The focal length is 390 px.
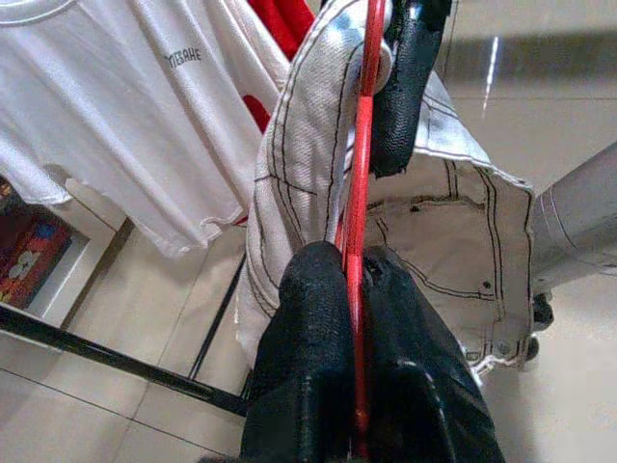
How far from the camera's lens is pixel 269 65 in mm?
566

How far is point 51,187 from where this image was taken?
0.564 metres

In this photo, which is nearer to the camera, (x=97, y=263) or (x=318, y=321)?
(x=318, y=321)

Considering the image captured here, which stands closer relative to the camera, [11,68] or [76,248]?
[11,68]

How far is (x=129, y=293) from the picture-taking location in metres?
1.078

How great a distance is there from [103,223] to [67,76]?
70.1 centimetres

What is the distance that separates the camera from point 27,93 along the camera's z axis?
1.599 ft

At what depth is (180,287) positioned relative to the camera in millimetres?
1049

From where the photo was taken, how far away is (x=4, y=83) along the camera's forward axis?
472 mm

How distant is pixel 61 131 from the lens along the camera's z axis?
536mm

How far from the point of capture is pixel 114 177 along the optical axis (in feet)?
2.014

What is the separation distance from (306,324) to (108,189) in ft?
2.144

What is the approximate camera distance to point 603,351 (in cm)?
76.4

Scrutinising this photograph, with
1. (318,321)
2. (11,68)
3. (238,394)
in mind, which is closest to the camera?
(318,321)

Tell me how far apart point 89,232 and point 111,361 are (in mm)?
610

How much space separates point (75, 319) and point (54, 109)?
75.8 cm

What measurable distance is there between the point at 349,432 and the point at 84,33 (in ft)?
1.849

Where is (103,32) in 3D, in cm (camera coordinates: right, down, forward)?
(-25.3, -24.8, 47.4)

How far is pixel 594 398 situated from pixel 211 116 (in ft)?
2.766

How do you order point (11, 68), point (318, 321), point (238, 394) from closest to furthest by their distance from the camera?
1. point (318, 321)
2. point (11, 68)
3. point (238, 394)

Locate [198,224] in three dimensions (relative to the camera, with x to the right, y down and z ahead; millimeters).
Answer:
(-217, -21, 753)

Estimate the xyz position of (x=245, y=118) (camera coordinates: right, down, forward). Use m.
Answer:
(-0.106, -0.187, 0.626)

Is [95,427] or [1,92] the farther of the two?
[95,427]
